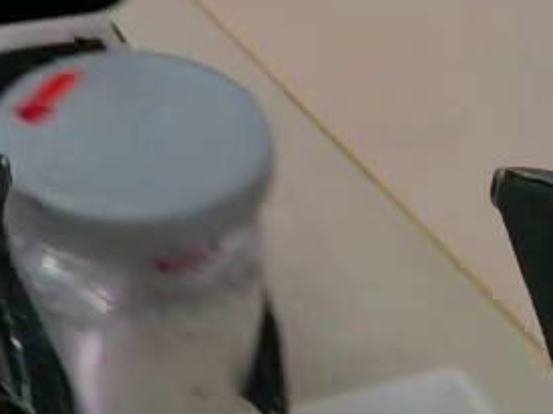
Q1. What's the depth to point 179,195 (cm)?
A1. 12.3 cm

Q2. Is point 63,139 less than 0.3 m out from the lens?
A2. yes

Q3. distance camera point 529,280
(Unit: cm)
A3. 10.0 cm

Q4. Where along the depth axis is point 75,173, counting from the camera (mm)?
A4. 126 mm

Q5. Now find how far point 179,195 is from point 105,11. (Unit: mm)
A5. 93 mm

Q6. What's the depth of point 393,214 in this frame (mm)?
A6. 439 mm

